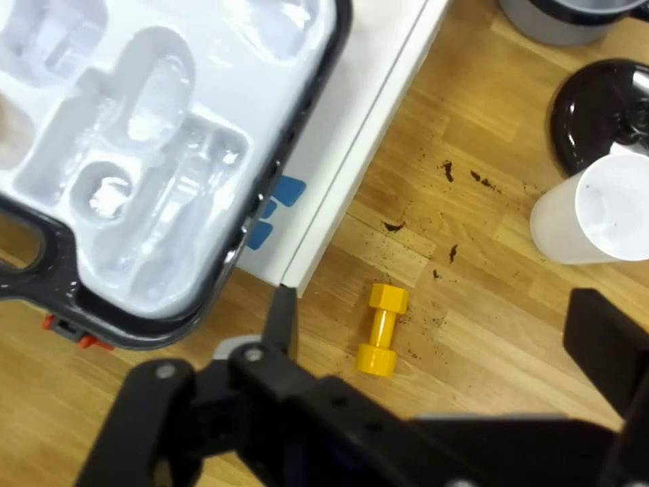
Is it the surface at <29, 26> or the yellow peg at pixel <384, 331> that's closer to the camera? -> The surface at <29, 26>.
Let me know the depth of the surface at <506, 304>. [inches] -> Around 15.9 inches.
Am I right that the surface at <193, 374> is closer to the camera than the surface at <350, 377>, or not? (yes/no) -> Yes.
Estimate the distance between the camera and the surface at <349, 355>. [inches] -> Around 15.7 inches.
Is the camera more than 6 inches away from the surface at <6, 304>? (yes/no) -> Yes.
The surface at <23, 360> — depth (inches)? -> Around 15.4 inches.
